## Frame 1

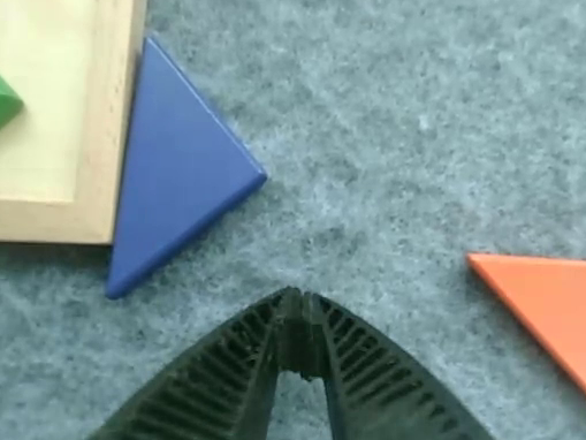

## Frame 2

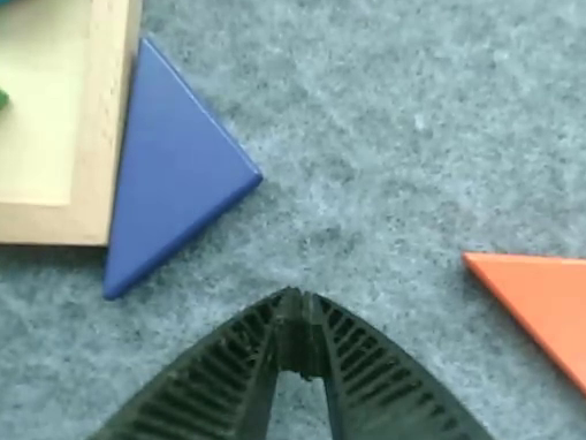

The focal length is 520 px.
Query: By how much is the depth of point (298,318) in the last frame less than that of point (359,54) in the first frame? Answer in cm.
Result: 2
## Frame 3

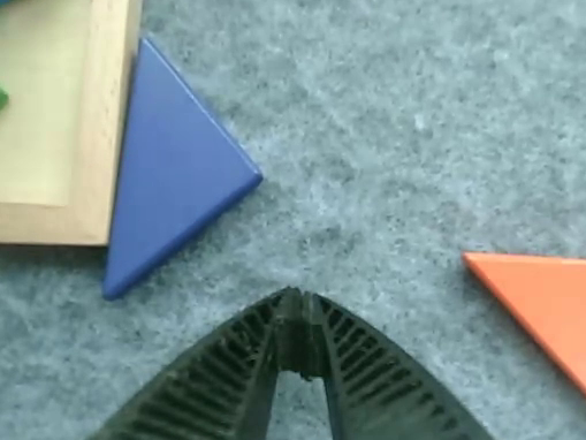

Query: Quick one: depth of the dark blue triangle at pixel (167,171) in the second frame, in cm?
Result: 13
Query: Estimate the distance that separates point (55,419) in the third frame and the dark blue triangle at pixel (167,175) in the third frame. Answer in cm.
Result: 7
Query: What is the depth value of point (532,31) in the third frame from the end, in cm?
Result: 14
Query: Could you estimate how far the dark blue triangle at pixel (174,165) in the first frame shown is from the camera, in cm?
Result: 13
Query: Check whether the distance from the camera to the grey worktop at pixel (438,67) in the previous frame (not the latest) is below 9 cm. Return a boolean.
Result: False
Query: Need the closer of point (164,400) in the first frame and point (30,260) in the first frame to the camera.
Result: point (164,400) in the first frame
